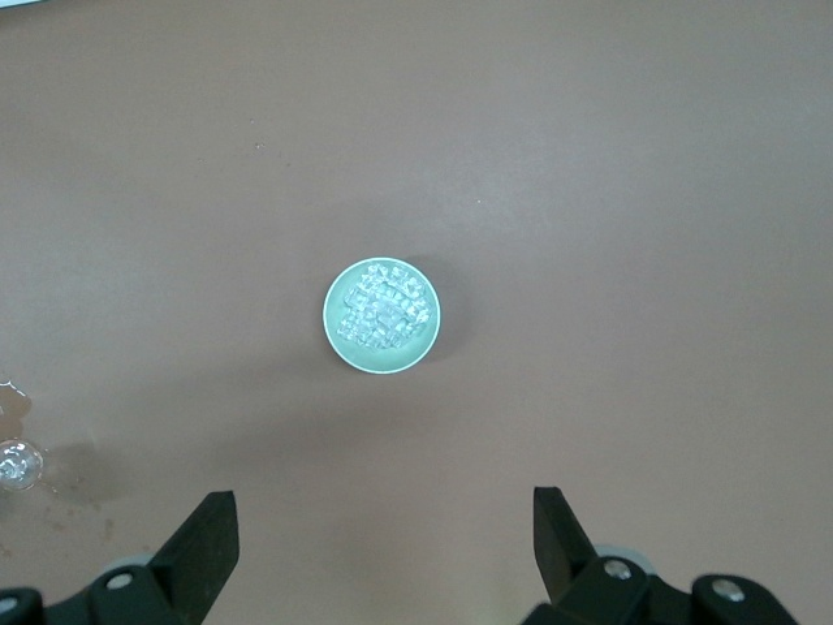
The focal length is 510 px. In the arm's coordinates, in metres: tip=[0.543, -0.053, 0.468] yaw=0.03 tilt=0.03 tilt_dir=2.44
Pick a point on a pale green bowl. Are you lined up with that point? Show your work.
Pale green bowl: pixel (395, 358)
Where the gripper would land: (416, 330)
Error right in the picture ≈ -0.026 m
Error up in the picture ≈ -0.032 m
Picture right, in the arm's axes = (cos(yaw), sin(yaw)) = (cos(0.03), sin(0.03)) = (1.000, 0.030)
Picture up, in the arm's axes = (-sin(yaw), cos(yaw)) = (-0.030, 1.000)
Move = error right × picture right + error up × picture up = -0.026 × (1.000, 0.030) + (-0.032) × (-0.030, 1.000) = (-0.025, -0.033) m
Goal = tip + move = (0.543, -0.053) + (-0.025, -0.033) = (0.518, -0.086) m
Distance to move = √((-0.025)² + (-0.033)²) = 0.041 m
Lined up (within 0.02 m)? 0.041 ≥ 0.02, so no
